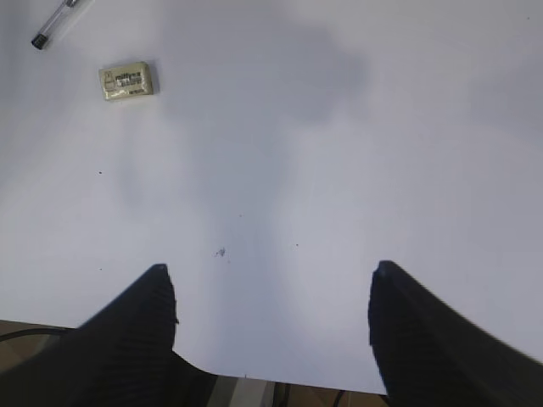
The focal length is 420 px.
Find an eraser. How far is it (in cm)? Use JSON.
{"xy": [128, 80], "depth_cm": 28.7}
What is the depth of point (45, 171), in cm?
31.4
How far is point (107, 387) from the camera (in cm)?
7.5
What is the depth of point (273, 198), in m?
0.302
